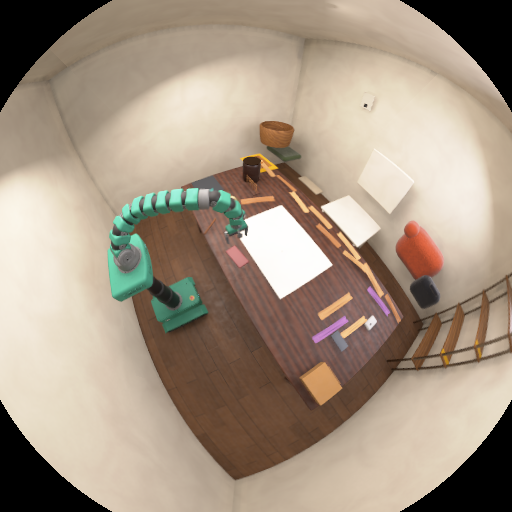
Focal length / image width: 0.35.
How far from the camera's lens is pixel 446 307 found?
51.83 inches

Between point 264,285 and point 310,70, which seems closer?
point 264,285

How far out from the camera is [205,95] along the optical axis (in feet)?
5.070

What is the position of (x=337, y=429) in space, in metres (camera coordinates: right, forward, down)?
(0.904, 1.128, 1.925)

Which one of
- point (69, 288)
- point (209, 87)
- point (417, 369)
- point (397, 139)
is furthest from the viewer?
point (209, 87)

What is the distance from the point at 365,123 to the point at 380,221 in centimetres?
136.1

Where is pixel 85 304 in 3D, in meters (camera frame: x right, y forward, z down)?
(-1.322, 0.879, 0.376)

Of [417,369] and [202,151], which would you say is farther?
[202,151]

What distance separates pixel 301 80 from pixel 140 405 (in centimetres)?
438.7

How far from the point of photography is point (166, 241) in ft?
7.308

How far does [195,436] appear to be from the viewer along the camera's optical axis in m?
1.081

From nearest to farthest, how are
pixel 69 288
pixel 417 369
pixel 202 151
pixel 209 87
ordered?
pixel 69 288
pixel 417 369
pixel 209 87
pixel 202 151

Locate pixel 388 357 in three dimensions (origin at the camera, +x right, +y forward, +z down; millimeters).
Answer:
(1702, 1555, 1304)

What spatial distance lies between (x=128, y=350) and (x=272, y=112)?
3.665 metres

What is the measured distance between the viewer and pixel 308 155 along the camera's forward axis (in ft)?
8.754

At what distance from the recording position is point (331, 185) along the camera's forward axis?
8.470 ft

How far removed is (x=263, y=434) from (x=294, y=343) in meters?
1.295

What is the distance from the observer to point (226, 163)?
2.690 m

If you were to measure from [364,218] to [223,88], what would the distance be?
2541mm

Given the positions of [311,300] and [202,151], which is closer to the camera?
[311,300]

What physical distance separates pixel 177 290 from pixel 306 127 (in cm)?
306.9

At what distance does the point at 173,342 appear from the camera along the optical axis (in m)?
1.610

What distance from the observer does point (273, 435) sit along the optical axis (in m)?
1.151
